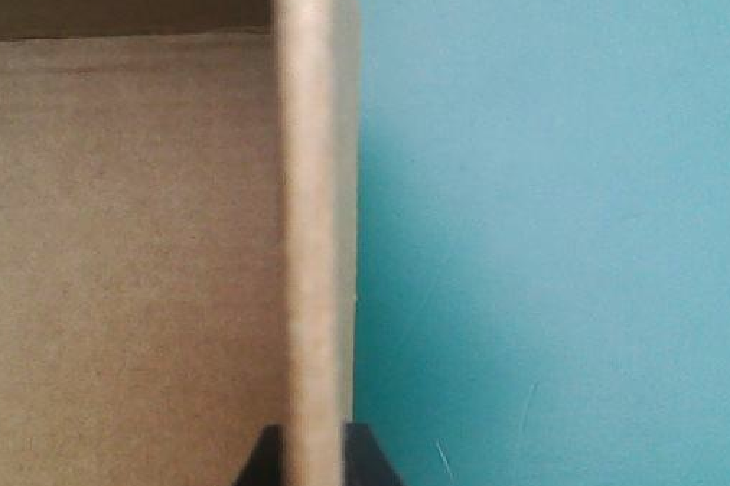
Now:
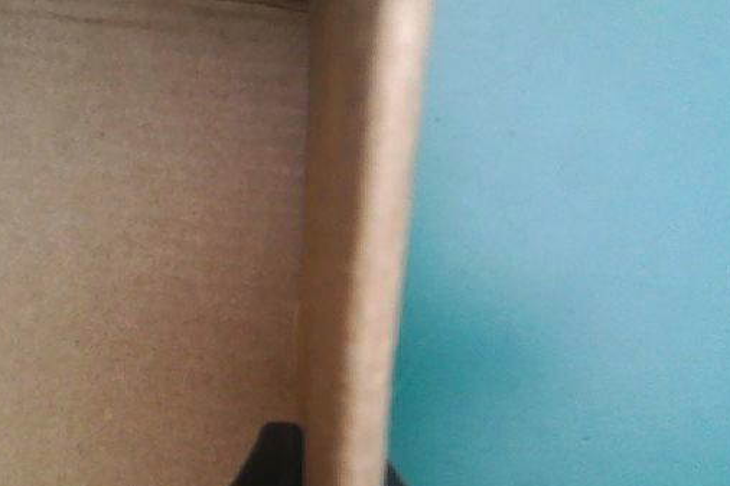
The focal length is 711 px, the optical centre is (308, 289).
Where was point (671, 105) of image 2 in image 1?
[577, 158]
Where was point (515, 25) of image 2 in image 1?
[469, 113]
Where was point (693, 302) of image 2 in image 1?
[608, 288]
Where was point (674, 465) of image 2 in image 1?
[609, 406]
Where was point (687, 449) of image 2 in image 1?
[617, 394]
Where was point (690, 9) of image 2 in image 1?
[583, 96]
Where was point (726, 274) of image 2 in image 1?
[629, 268]
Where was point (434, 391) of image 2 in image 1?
[433, 358]
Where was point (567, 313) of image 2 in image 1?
[521, 300]
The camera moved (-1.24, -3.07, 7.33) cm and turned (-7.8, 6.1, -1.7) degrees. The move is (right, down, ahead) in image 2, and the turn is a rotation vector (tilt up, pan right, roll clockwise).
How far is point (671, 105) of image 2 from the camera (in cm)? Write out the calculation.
In image 1: (577, 158)
Lens distortion: small
Without the rotation = (577, 158) rotated by (7.8, -6.1, 1.7) degrees = (506, 68)
Shift in x = 506 - 671 = -165 px
Pixels from centre = 506 - 308 = 198 px
Depth = (focal length · move right - pixels from centre · move ahead) / shift = (711 · (-1.24) - 198 · 7.33) / (-165) = (-881.64 - 1451.34) / (-165) = -2332.98 / (-165) = 14.1 cm
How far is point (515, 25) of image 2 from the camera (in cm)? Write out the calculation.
In image 1: (469, 113)
Lens distortion: small
Without the rotation = (469, 113) rotated by (7.8, -6.1, 1.7) degrees = (403, 14)
Shift in x = 403 - 515 = -112 px
Pixels from centre = 403 - 308 = 95 px
Depth = (focal length · move right - pixels from centre · move ahead) / shift = (711 · (-1.24) - 95 · 7.33) / (-112) = (-881.64 - 696.35) / (-112) = -1577.99 / (-112) = 14.1 cm
